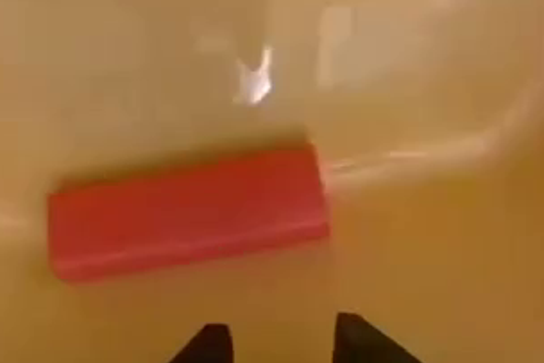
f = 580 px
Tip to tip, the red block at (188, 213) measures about 3.0 in.
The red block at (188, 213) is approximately 1.1 in in width.
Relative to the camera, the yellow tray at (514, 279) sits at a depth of 5.8 in.
